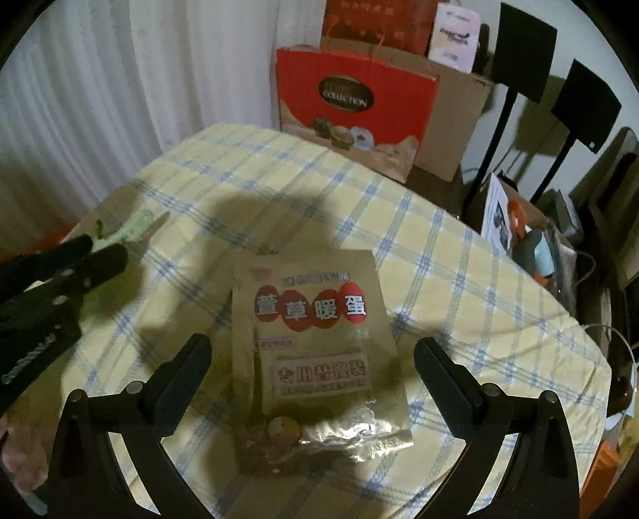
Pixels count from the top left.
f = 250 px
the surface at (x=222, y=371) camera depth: 11 cm
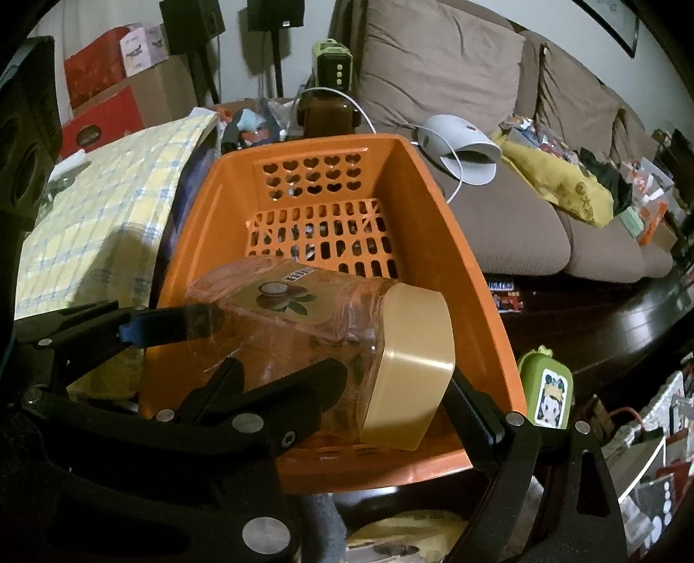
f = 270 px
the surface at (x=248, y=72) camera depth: 77 cm
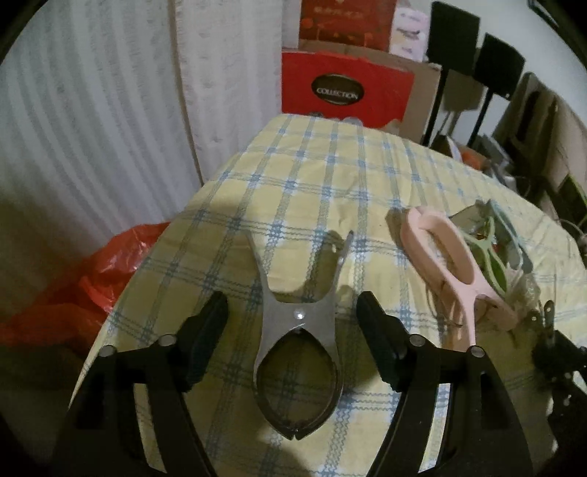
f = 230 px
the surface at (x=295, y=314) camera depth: 11 cm
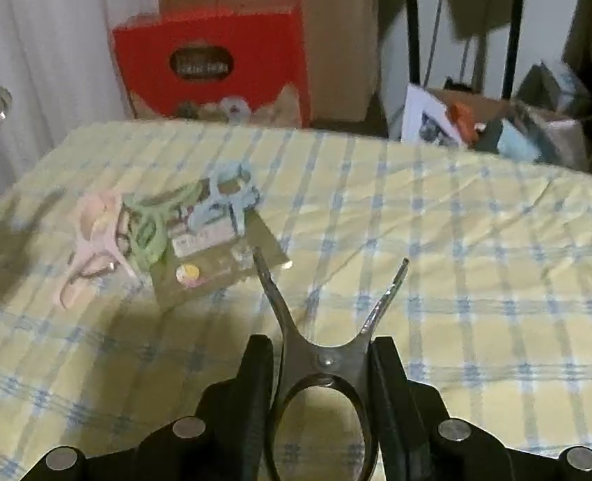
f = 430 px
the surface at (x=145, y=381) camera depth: 21 cm
